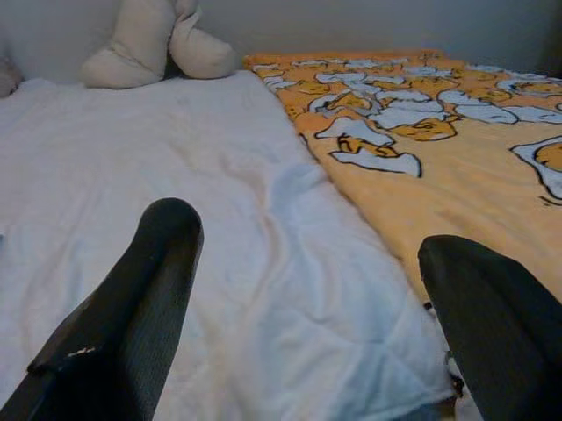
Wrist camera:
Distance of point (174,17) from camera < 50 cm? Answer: Nope.
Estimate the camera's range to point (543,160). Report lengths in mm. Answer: 526 mm.
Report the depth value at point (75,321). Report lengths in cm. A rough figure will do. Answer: 6 cm.
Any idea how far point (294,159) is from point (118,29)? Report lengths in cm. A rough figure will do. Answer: 87 cm.
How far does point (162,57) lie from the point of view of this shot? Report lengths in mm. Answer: 1134 mm.
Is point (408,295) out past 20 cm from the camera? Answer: Yep.
